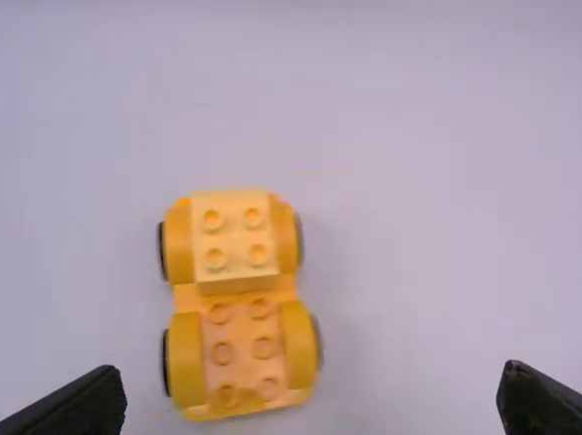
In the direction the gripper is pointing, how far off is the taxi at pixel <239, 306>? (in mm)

55

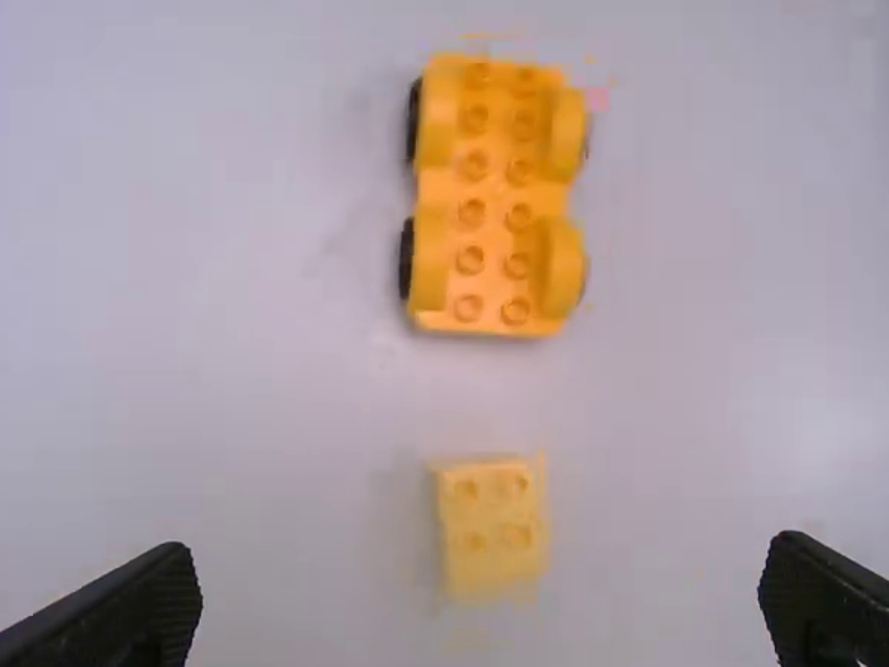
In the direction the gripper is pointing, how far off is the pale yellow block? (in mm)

73

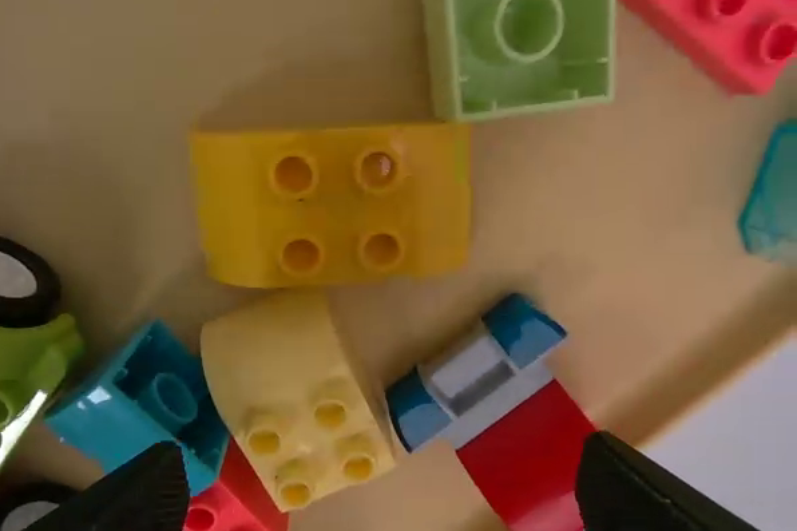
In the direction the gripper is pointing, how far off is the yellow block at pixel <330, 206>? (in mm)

33

